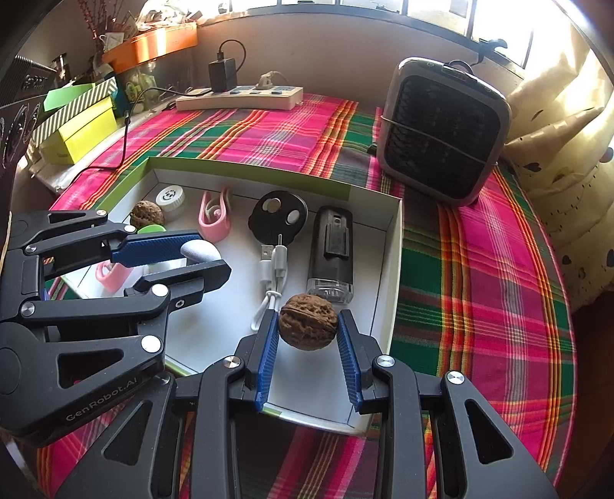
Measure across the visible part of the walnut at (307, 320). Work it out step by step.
True size ≈ 2.8 cm
Endpoints: (303, 349), (312, 295)
Apparent size = √((312 - 303)² + (349 - 295)²) = 55 px
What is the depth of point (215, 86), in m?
0.34
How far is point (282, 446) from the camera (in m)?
0.10
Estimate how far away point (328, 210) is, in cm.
16.2
